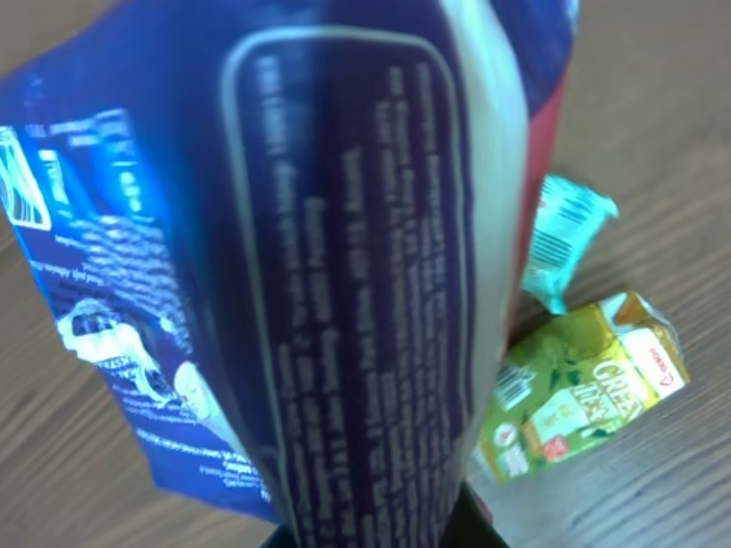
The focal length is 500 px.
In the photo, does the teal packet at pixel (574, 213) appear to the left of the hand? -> no
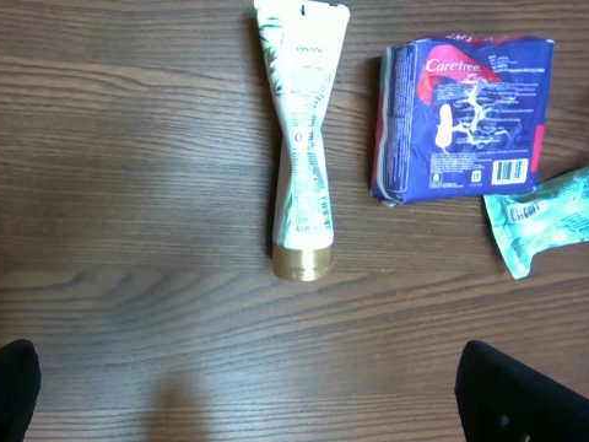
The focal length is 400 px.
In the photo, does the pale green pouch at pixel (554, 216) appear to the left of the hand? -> no
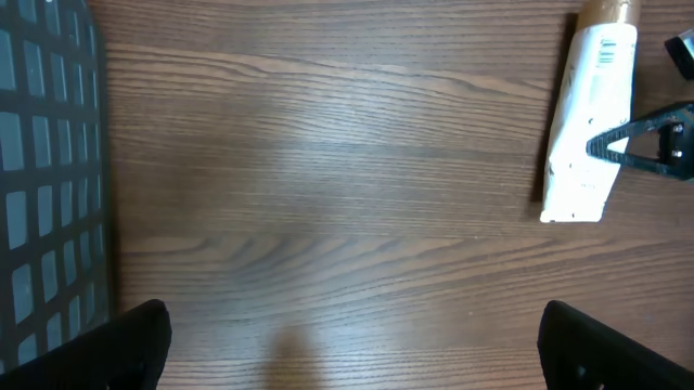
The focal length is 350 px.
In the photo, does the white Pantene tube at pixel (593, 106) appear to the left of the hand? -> no
